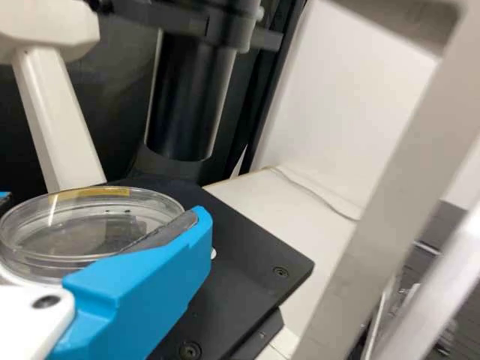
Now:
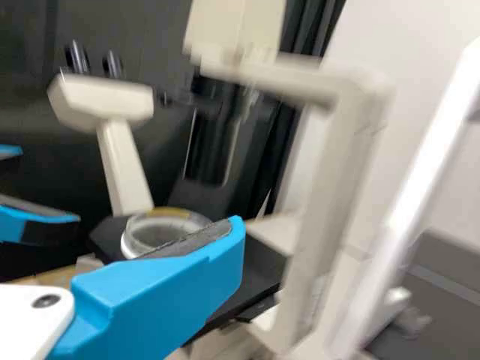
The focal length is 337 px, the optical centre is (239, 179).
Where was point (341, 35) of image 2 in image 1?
out of view
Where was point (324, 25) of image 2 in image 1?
out of view
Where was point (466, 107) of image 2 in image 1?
out of view
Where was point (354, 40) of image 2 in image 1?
out of view
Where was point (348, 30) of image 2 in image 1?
out of view
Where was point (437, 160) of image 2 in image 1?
out of view
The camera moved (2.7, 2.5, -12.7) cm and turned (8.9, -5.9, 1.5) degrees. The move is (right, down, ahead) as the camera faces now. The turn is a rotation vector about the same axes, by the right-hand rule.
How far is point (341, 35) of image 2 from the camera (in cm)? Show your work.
Same point in image 1: out of view, so can't triangulate
Depth ≈ 98.1 cm
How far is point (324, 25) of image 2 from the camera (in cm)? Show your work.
Same point in image 1: out of view, so can't triangulate
Depth ≈ 95.3 cm
